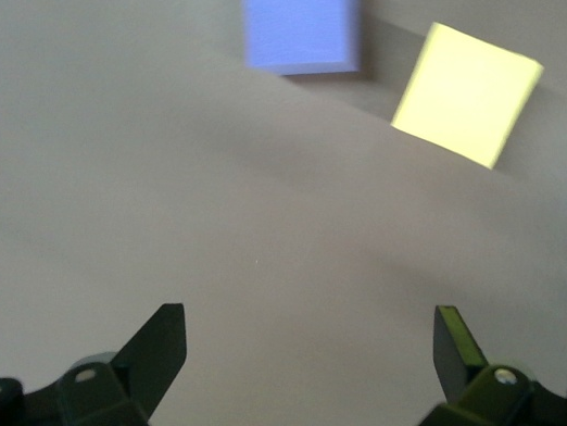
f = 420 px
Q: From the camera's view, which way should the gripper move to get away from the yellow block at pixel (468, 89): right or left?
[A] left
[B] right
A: [A]
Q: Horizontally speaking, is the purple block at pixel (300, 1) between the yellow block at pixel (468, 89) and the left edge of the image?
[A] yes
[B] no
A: [A]
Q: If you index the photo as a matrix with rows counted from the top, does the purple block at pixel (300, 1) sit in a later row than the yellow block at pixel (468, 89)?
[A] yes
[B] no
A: [B]
